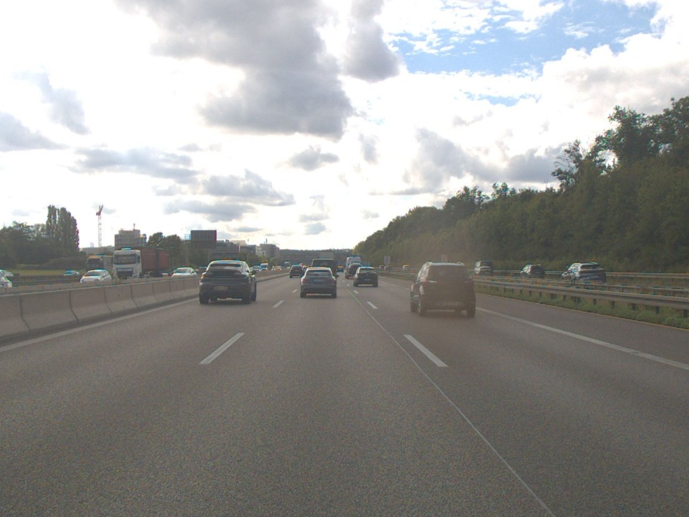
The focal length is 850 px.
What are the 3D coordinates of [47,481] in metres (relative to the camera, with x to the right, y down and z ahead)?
(-2.11, 1.50, 6.00)

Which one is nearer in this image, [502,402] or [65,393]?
[502,402]

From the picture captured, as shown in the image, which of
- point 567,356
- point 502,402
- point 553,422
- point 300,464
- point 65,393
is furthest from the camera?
point 567,356

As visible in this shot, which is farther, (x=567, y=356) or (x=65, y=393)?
(x=567, y=356)

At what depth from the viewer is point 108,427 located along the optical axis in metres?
8.00

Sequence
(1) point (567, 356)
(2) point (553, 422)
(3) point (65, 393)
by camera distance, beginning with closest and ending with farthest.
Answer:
(2) point (553, 422) → (3) point (65, 393) → (1) point (567, 356)

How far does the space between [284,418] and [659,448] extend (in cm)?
353

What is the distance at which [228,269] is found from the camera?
31337 millimetres

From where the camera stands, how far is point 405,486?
5919 millimetres

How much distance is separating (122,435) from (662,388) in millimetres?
6784

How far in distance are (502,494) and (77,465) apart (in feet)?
10.4

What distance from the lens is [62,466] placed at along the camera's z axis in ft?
21.0

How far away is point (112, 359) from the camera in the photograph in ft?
45.0

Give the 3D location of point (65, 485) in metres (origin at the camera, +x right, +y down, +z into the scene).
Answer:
(-1.95, 1.51, 5.91)

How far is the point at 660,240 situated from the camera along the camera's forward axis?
6826 cm

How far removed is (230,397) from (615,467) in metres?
4.81

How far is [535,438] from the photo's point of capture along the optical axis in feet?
25.0

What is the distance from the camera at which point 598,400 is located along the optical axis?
9.77 m

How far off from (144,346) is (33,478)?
393 inches

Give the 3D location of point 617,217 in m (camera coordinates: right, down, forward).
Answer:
(25.19, -3.55, 77.94)

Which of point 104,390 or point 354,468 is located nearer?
point 354,468

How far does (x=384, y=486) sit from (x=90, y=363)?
27.7 ft

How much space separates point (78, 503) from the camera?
546 centimetres
